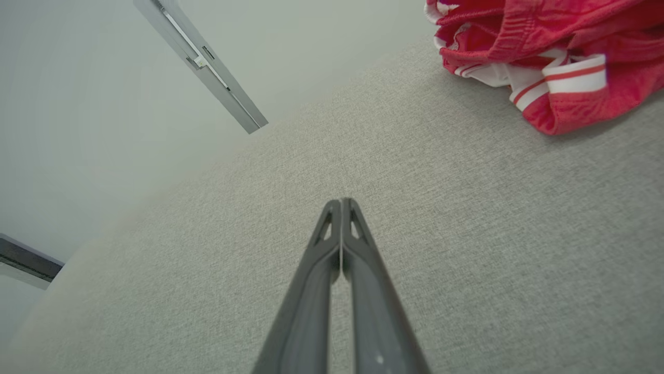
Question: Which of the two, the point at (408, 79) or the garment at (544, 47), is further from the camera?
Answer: The point at (408, 79)

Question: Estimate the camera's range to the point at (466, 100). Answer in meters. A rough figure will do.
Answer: 0.22 m

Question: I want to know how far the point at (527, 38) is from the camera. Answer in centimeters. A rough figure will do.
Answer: 14 cm

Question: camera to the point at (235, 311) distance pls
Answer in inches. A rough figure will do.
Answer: 8 in

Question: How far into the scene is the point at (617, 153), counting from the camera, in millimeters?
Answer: 140 mm

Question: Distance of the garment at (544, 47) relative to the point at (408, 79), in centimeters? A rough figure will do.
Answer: 16 cm

